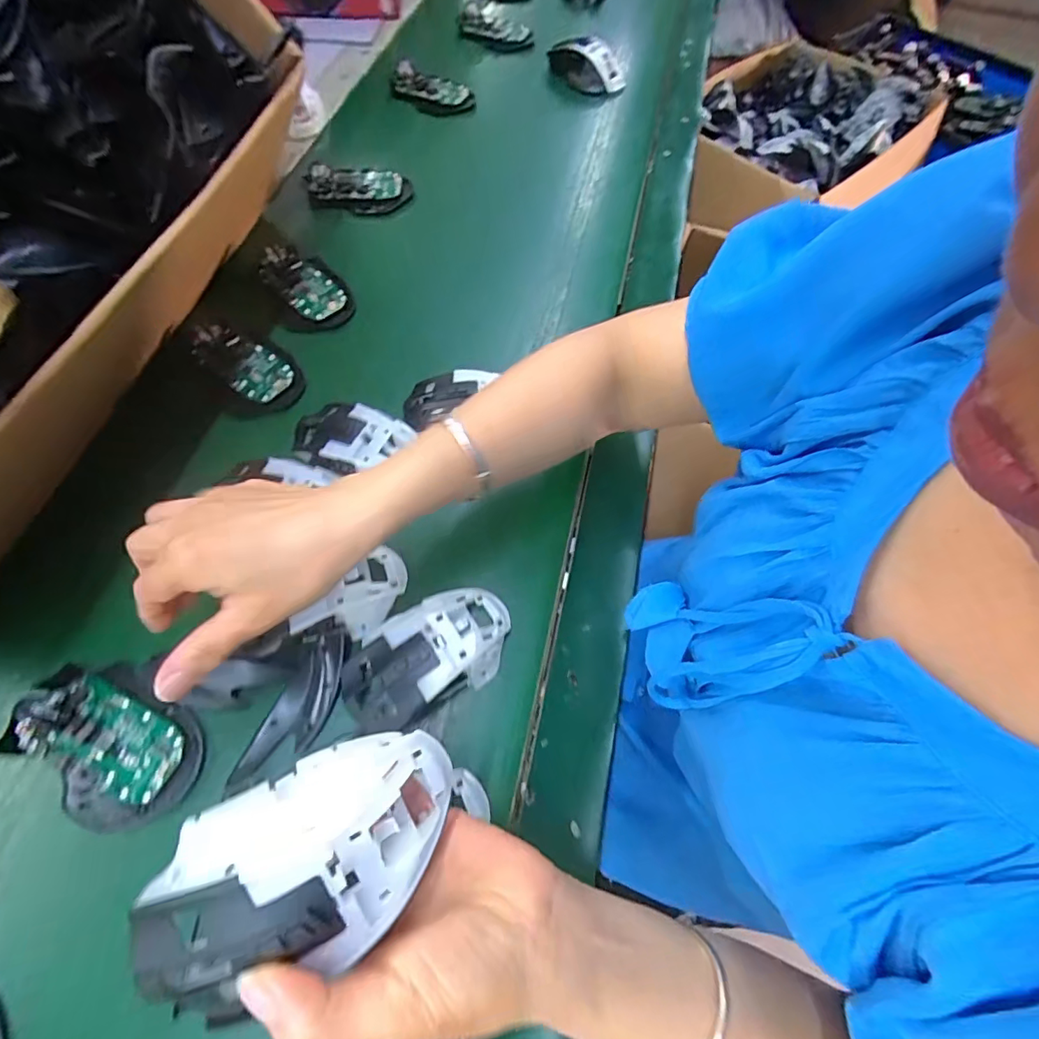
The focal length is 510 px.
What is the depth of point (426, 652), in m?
0.314
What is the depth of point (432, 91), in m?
0.673
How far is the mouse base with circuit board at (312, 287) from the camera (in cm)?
48.5
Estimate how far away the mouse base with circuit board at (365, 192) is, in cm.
56.2
